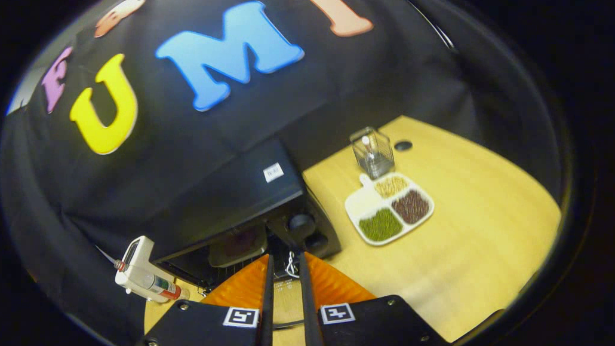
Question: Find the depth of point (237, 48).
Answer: 0.362 m

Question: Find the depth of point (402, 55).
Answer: 0.481 m

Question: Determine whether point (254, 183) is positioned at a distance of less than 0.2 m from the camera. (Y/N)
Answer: N

